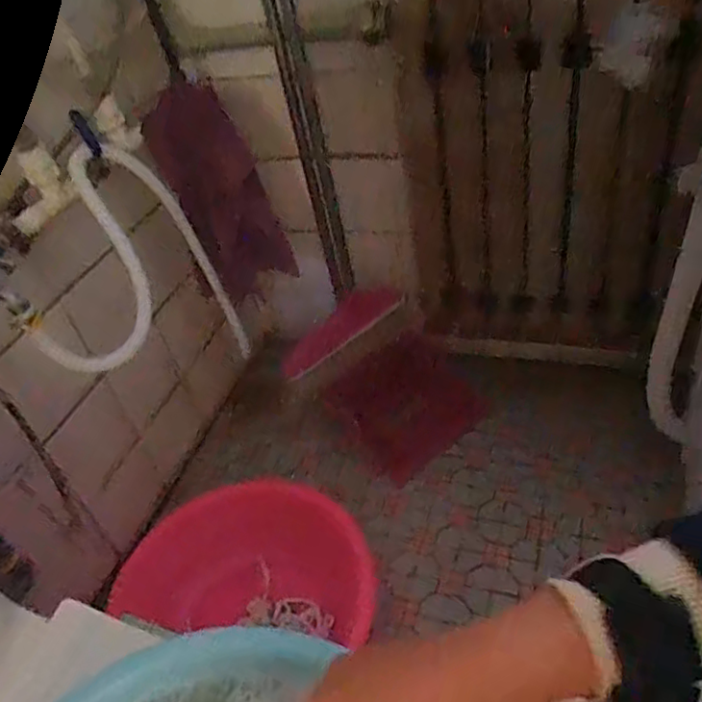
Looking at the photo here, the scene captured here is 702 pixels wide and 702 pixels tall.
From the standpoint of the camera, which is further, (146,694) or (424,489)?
(424,489)

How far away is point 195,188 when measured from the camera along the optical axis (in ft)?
3.600

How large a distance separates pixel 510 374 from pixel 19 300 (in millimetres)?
778

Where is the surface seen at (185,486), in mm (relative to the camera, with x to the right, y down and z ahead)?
(-311, 253, 1186)

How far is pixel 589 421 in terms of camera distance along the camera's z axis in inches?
40.59

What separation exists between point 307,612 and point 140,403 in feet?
1.519

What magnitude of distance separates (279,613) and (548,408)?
1.813 ft

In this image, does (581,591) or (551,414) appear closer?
(581,591)

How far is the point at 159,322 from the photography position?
1077mm

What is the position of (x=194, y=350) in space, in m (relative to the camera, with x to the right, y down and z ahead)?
(-0.277, -0.001, 1.123)

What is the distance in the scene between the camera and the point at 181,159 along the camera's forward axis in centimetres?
106.7

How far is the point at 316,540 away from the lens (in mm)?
984

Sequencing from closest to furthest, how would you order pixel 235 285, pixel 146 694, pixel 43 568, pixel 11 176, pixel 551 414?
1. pixel 146 694
2. pixel 11 176
3. pixel 43 568
4. pixel 551 414
5. pixel 235 285

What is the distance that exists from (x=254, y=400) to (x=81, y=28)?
66.6 cm

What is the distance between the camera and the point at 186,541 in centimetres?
99.3

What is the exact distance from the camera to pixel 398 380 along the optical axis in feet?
3.844

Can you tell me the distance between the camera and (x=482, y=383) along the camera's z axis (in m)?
1.137

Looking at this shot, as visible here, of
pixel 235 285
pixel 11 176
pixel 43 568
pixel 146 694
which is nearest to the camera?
pixel 146 694

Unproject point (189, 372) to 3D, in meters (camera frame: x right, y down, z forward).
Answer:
(-0.290, 0.039, 1.139)

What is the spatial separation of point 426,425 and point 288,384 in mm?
272

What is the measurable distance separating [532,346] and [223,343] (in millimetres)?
539

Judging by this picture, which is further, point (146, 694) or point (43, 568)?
point (43, 568)

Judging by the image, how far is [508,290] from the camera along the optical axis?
0.978m
